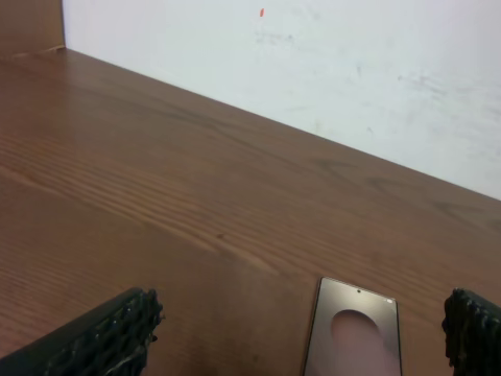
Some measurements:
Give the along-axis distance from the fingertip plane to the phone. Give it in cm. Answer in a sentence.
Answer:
I'd say 12.6 centimeters.
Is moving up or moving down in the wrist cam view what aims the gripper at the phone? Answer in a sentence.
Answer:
The gripper should go down.
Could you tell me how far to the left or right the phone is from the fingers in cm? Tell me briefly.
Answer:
Around 4.4 centimeters to the right.
